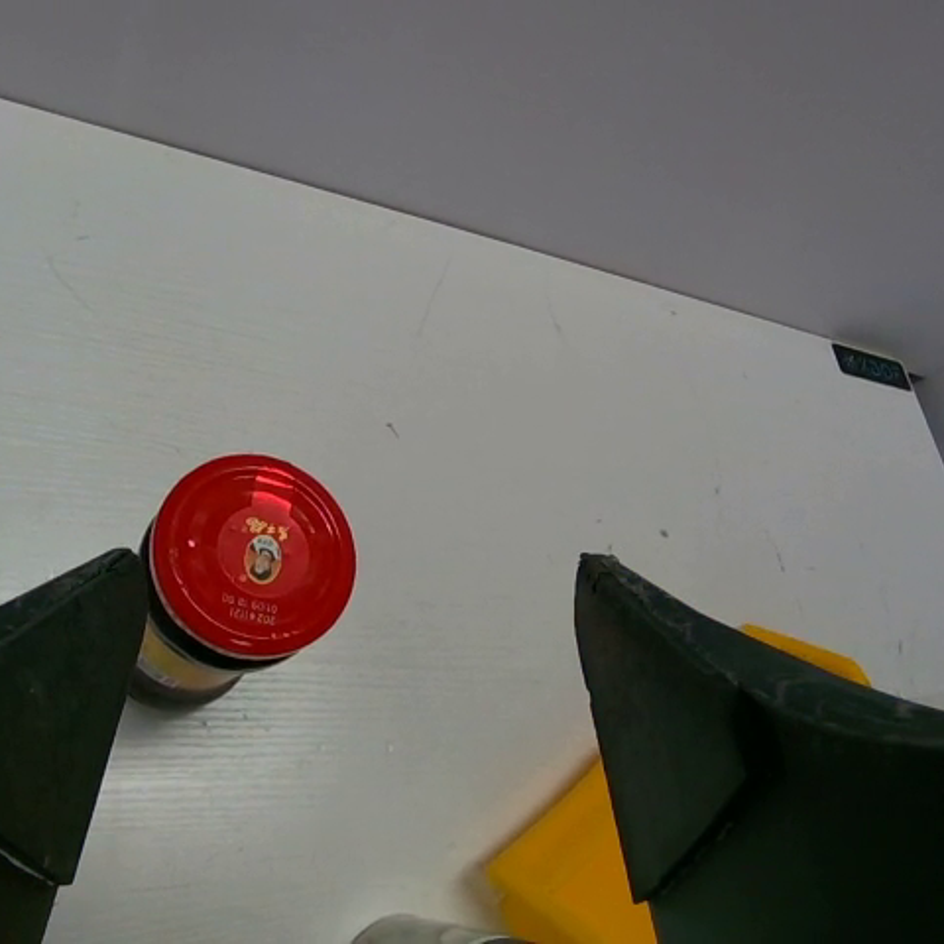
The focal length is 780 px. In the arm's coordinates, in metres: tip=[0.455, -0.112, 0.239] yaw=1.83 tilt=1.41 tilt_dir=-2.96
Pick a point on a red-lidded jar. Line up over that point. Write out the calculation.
Red-lidded jar: at (248, 549)
Going straight down, the gripper lands at: (133, 746)
Offset right in the image ≈ 0.004 m
Offset up in the image ≈ 0.038 m
Image right, in the arm's axes = (cos(yaw), sin(yaw)) = (cos(1.83), sin(1.83)) = (-0.256, 0.967)
Image up, in the arm's axes = (-sin(yaw), cos(yaw)) = (-0.967, -0.256)
Move = offset right * image right + offset up * image up = 0.004 * (-0.256, 0.967) + 0.038 * (-0.967, -0.256) = (-0.038, -0.006) m
Goal = tip + move = (0.455, -0.112) + (-0.038, -0.006) = (0.417, -0.118) m
Distance to move = sqrt((-0.038)^2 + (-0.006)^2) = 0.038 m
Lined up before the move (within 0.02 m)? 0.038 >= 0.02, so no
